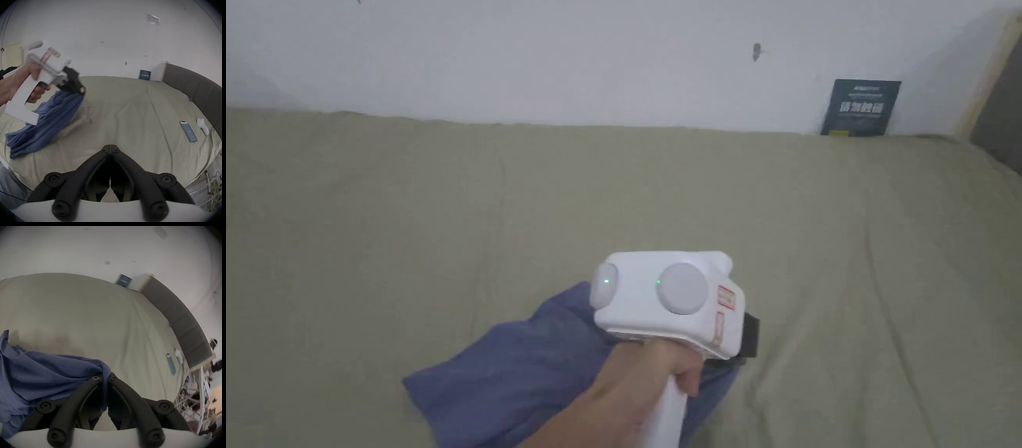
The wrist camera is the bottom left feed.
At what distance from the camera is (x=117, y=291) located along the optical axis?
59.5cm

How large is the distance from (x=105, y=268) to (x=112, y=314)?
0.681 metres

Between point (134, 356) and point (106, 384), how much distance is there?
238mm

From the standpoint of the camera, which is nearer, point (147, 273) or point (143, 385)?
point (143, 385)

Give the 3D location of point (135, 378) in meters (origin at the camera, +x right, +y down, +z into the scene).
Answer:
(0.086, 0.142, 0.254)

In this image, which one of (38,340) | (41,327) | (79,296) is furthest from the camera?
(79,296)

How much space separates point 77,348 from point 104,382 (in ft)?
0.503

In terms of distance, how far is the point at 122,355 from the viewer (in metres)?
0.279

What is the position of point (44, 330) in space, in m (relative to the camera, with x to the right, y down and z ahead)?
(-0.190, -0.018, 0.183)

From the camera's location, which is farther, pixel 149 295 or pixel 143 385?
pixel 149 295

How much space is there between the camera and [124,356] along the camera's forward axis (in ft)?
0.918

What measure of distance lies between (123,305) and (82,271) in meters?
0.572

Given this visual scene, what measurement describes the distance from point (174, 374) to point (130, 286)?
1.066 metres

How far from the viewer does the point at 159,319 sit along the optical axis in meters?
0.658

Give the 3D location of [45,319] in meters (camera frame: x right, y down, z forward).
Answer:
(-0.204, -0.056, 0.201)

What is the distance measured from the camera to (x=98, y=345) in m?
0.252

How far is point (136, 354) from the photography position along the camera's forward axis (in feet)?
1.037

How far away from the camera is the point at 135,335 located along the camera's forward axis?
377 millimetres

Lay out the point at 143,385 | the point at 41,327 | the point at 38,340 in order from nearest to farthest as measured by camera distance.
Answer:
the point at 38,340 → the point at 41,327 → the point at 143,385

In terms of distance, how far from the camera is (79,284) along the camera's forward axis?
0.413 m

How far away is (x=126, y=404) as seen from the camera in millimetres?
50

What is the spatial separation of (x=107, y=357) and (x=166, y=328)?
66.9 centimetres

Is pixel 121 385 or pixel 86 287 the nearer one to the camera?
pixel 121 385
